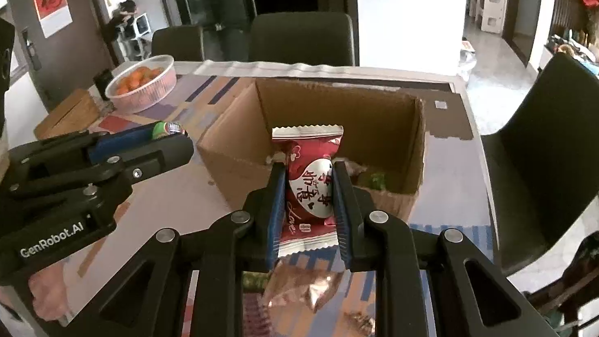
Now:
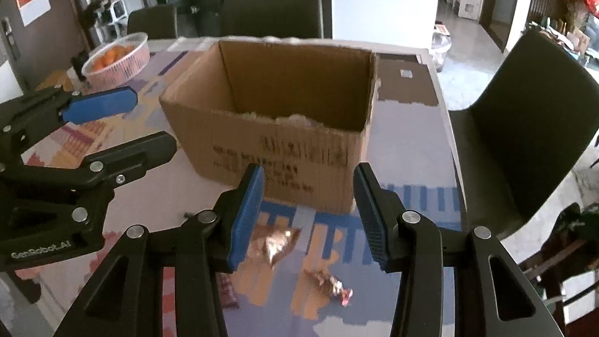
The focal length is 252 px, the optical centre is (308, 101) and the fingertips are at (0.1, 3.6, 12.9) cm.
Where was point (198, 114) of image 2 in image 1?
[239, 166]
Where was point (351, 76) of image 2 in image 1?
[394, 120]
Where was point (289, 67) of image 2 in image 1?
[331, 109]
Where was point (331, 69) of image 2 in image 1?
[374, 113]
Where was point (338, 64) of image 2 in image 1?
[383, 108]
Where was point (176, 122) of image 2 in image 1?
[213, 168]
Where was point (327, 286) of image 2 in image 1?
[367, 327]
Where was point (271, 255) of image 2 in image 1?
[313, 301]
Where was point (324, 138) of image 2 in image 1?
[378, 198]
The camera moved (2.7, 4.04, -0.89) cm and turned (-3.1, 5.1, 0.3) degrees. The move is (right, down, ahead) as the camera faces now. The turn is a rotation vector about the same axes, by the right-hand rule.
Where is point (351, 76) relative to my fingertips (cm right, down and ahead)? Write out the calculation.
Same point in image 1: (394, 120)
Lens distortion: small
With the camera's turn undone = (394, 120) rotated by (3.1, -5.1, -0.3) degrees = (370, 106)
Shift in y = 106 − 76 = 30 px
Pixels from centre = 106 − 101 = 5 px
Depth = (focal length × move down − pixels from centre × move ahead) ÷ shift = (252 × 4.04 − 5 × (-0.89)) ÷ 30 = (1018.08 − (-4.45)) ÷ 30 = 1022.53 ÷ 30 = 34.1 cm
Right of the camera = (x − centre x) × depth ÷ focal length = (351 − 308) × 34.1 ÷ 252 = 5.8 cm
Down from the camera = (y − centre y) × depth ÷ focal length = (76 − 101) × 34.1 ÷ 252 = -3.4 cm
Offset = (right, down, depth) − fingertips = (5.8, -3.4, 34.1) − (0.1, 3.6, 12.9) = (5.7, -7.0, 21.2) cm
Is that point where the fingertips would close? no
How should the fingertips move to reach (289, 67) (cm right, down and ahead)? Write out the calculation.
Same point in image 1: (331, 109)
Lens distortion: small
With the camera's turn undone = (331, 109) rotated by (3.1, -5.1, -0.3) degrees = (309, 95)
Shift in y = 95 − 67 = 28 px
Pixels from centre = 95 − 101 = -6 px
Depth = (focal length × move down − pixels from centre × move ahead) ÷ shift = (252 × 4.04 − (-6) × (-0.89)) ÷ 28 = (1018.08 − 5.34) ÷ 28 = 1012.74 ÷ 28 = 36.2 cm
Right of the camera = (x − centre x) × depth ÷ focal length = (289 − 308) × 36.2 ÷ 252 = -2.7 cm
Down from the camera = (y − centre y) × depth ÷ focal length = (67 − 101) × 36.2 ÷ 252 = -4.9 cm
Offset = (right, down, depth) − fingertips = (-2.7, -4.9, 36.2) − (0.1, 3.6, 12.9) = (-2.8, -8.5, 23.3) cm
Is that point where the fingertips would close? no
